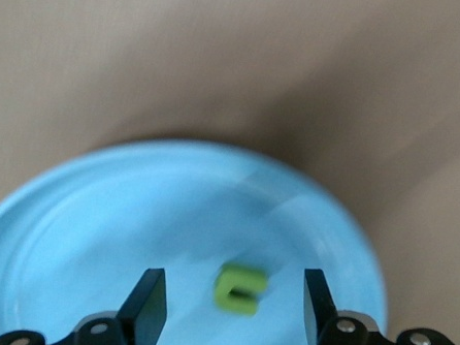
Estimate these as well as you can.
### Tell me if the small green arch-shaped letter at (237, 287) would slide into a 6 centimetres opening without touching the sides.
yes

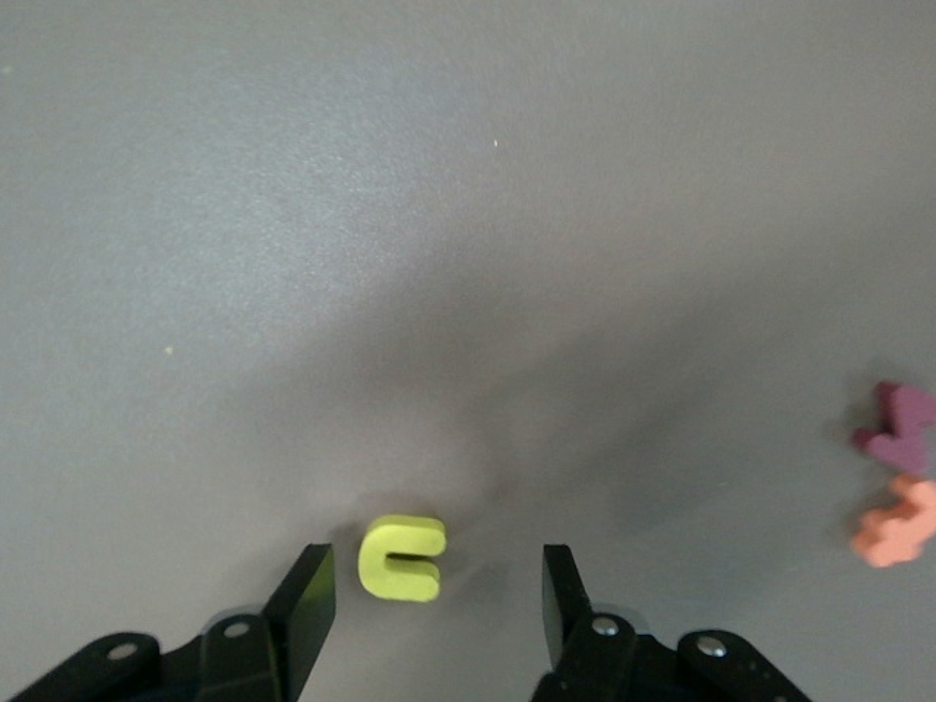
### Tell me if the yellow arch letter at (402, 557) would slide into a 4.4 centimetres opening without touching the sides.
yes

